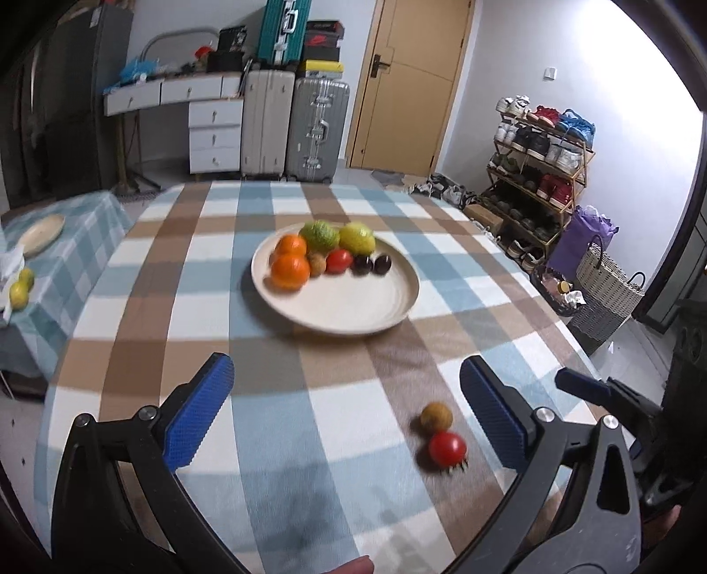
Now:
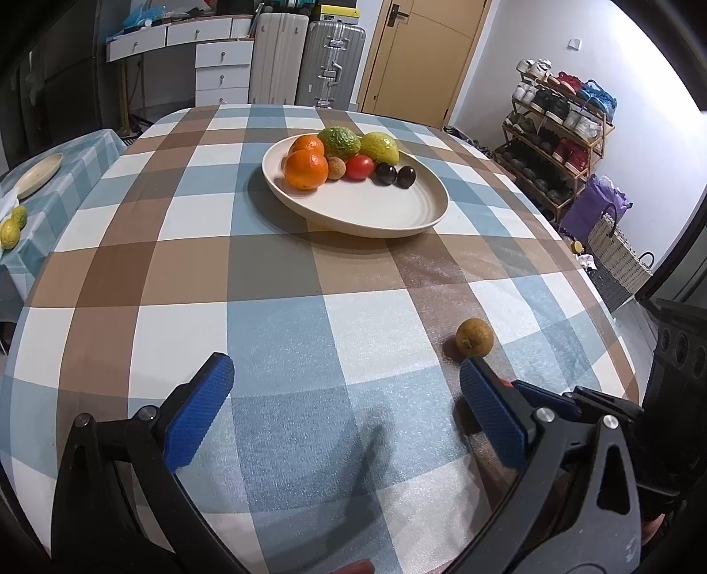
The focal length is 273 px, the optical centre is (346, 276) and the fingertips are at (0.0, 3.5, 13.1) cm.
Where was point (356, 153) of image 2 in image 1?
[335, 247]
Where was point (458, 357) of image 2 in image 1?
[423, 433]
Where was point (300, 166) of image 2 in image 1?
[284, 272]
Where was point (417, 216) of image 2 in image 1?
[391, 306]
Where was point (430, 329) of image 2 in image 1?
[399, 412]
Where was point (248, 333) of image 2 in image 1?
[249, 422]
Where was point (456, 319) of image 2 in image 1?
[422, 401]
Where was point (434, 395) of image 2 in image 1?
[400, 466]
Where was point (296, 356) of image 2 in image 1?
[287, 440]
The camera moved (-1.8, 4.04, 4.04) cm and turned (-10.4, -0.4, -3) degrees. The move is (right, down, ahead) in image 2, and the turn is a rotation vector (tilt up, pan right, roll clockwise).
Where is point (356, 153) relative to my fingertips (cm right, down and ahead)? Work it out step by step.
Same point in image 1: (335, 247)
Lens distortion: too large to triangulate
Depth ≈ 28.4 cm
Right of the camera ≈ 1.1 cm
Down from the camera ≈ -13.8 cm
From the fingertips = (right, down, depth) - fingertips = (1.1, -13.8, 28.4) - (0.0, 3.5, 13.1) = (1.1, -17.3, 15.3) cm
Would closing now pinch that exact spot? no
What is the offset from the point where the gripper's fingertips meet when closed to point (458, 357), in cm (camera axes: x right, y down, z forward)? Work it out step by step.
Same point in image 1: (423, 433)
Lens distortion: large, but it has little effect on this depth
Without the rotation = (423, 433) rotated by (10.4, 0.4, 3) degrees = (412, 376)
Parallax in x = 412 - 458 = -46 px
Pixels from centre = 412 - 346 = 66 px
Depth = (focal length × move right - pixels from centre × move ahead) / parallax = (273 × (-1.8) - 66 × 4.04) / (-46) = (-491.4 - 266.64) / (-46) = -758.04 / (-46) = 16.5 cm
Right of the camera ≈ 7.5 cm
Down from the camera ≈ 5.4 cm
From the fingertips = (right, down, depth) - fingertips = (7.5, 5.4, 16.5) - (0.0, 3.5, 13.1) = (7.5, 1.9, 3.4) cm
Would closing now pinch that exact spot? no
